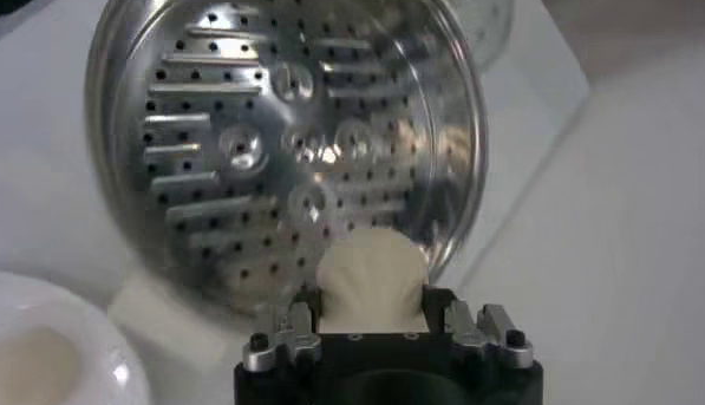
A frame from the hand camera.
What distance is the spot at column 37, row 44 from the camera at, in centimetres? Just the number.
38.4
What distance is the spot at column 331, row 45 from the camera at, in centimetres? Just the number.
35.6
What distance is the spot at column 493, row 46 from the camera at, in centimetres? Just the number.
63.0
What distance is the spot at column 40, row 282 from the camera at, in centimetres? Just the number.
36.0
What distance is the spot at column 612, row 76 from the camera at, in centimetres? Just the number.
76.1
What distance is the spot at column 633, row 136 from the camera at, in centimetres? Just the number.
59.6
